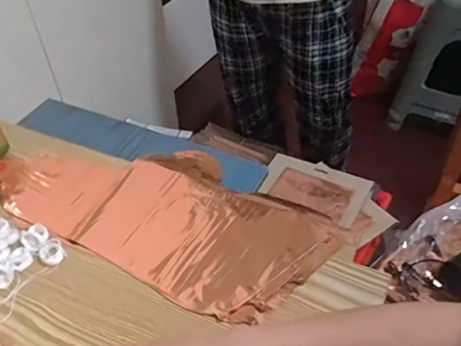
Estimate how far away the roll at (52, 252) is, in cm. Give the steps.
Endpoints: (60, 243), (41, 262)
Real size ≈ 3.0 cm
Size in pixels = √((60 - 41)² + (262 - 243)²) = 27 px
Focal length ≈ 470 px
Depth = focal length · real size / size in pixels = 470 · 3.0 / 27 = 52.2 cm
